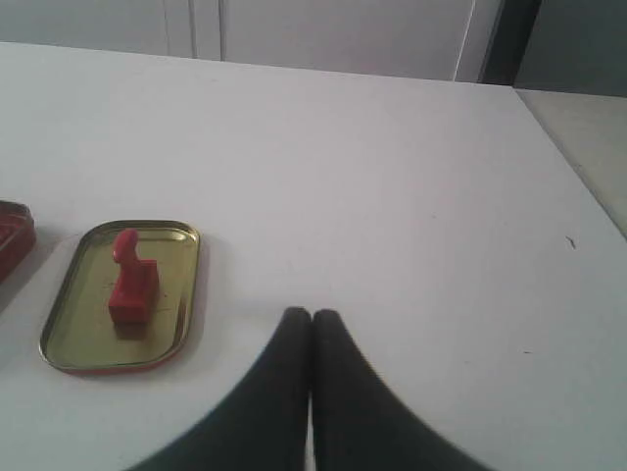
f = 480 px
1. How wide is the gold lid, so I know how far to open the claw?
0.094 meters
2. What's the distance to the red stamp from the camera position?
0.319 meters
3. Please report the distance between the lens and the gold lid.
0.310 meters
